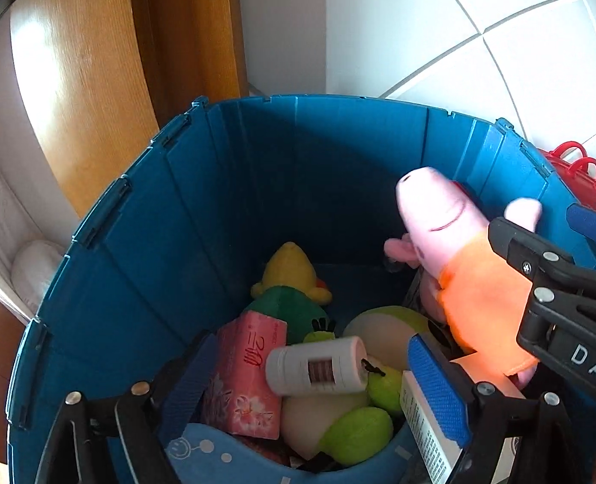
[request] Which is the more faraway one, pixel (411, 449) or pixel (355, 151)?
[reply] pixel (355, 151)
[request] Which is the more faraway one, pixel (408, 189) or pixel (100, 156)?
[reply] pixel (100, 156)
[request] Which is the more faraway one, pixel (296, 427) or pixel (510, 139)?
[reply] pixel (510, 139)
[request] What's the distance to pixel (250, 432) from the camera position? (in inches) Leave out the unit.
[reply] 6.5
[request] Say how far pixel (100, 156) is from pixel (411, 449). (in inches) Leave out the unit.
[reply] 21.1
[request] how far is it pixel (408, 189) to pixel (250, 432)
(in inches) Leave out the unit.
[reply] 9.2
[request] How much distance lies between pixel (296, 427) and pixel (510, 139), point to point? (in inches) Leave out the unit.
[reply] 15.1
